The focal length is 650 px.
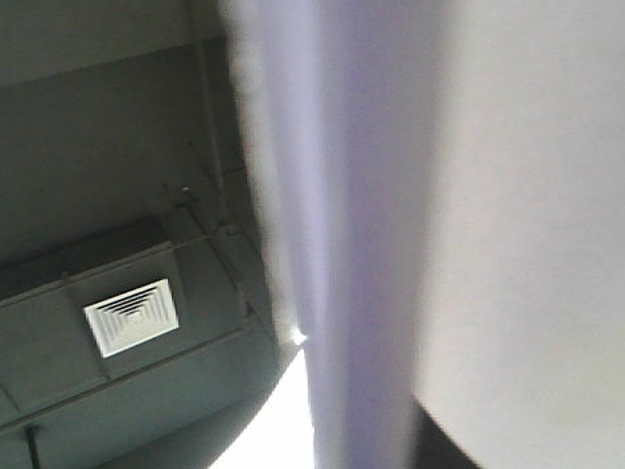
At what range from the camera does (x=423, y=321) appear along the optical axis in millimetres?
291

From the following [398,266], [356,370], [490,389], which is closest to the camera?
[356,370]

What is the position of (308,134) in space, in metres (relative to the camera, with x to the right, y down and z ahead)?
(-0.001, -0.029, 0.186)

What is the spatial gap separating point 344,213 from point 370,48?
0.027 metres

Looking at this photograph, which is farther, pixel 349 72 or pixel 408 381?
pixel 408 381

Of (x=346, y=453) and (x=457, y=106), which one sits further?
(x=457, y=106)

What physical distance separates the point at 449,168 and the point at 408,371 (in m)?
0.079

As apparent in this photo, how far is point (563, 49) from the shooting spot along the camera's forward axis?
0.766ft

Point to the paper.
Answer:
(575, 186)

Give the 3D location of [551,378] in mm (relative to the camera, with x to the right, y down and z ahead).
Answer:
(118, 71, 324)

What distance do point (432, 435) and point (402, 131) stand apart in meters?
0.102

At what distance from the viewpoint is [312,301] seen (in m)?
0.179

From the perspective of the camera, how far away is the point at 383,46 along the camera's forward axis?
4.36 inches

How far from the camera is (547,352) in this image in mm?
314

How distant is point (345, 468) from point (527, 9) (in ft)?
0.582

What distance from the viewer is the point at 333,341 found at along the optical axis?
5.47 inches

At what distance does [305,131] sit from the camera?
0.190m

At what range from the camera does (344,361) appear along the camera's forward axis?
115 mm
